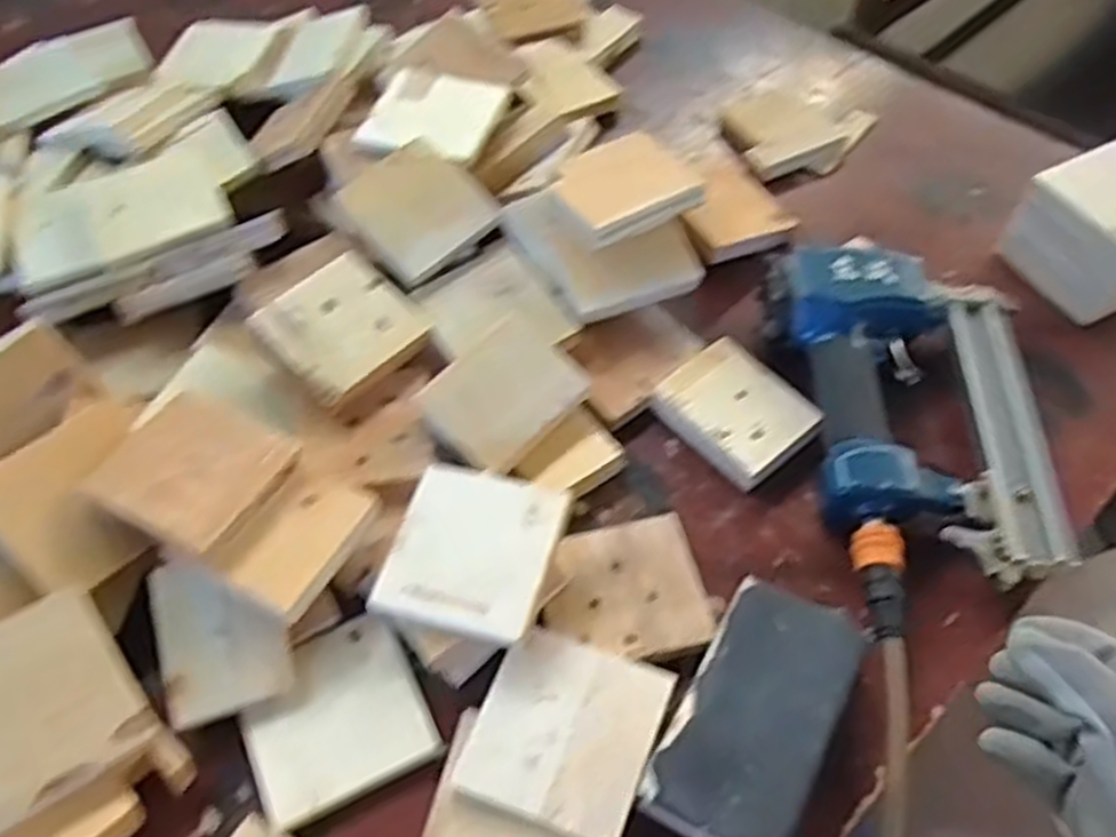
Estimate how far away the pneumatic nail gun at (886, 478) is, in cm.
56.2
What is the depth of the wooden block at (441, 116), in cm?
70.0
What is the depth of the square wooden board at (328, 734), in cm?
50.1
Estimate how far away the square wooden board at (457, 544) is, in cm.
50.9
